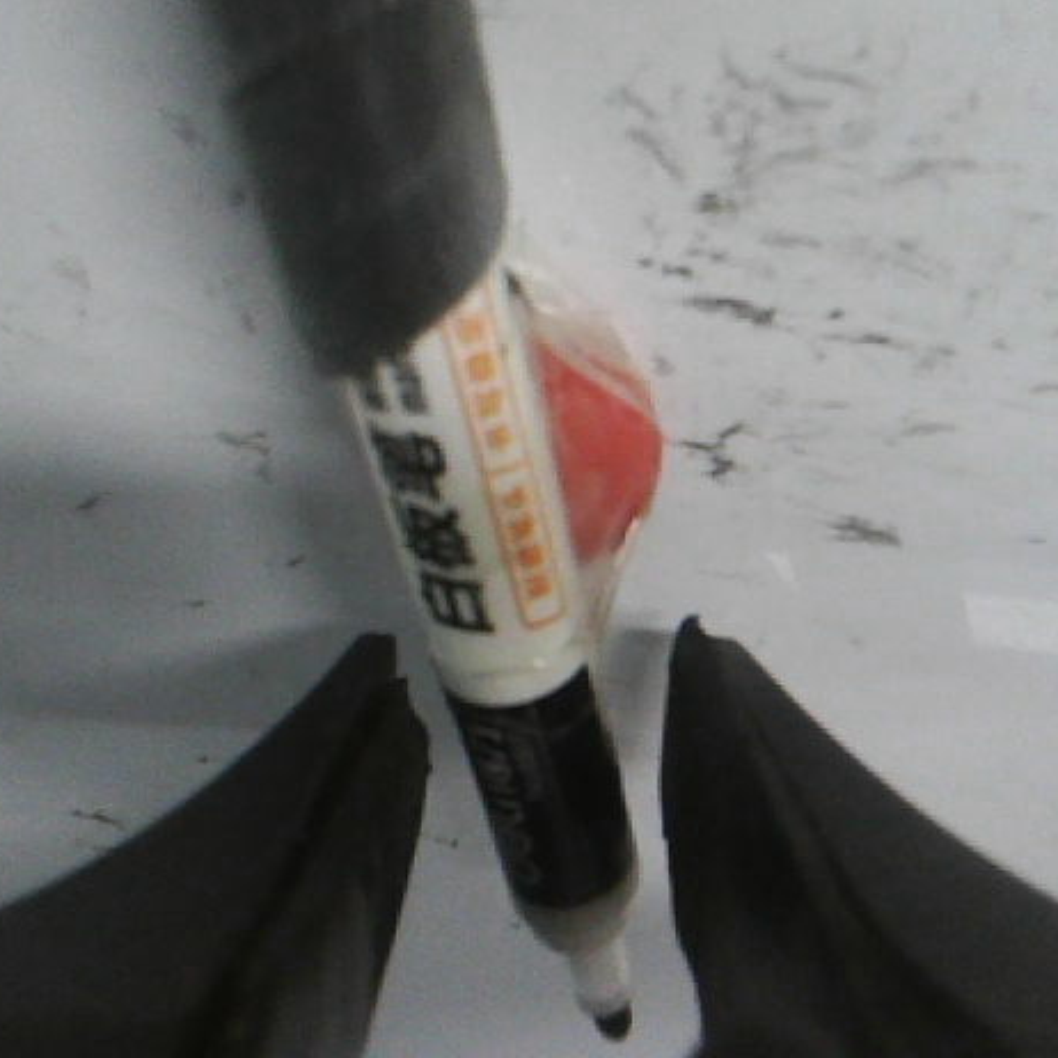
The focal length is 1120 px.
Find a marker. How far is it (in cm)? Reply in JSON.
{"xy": [447, 415], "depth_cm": 8.7}
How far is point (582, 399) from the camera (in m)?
0.10
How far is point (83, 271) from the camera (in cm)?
11.3
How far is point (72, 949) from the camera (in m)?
0.06
